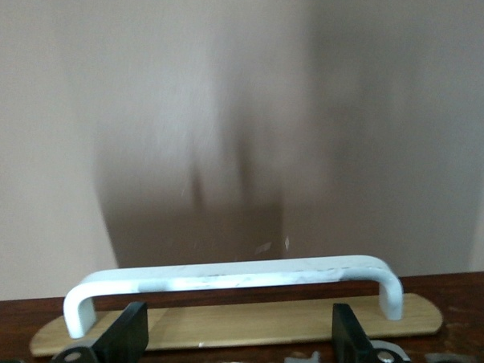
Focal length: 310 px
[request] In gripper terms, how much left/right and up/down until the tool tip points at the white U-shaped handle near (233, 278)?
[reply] 0.1 inches left / 1.0 inches up
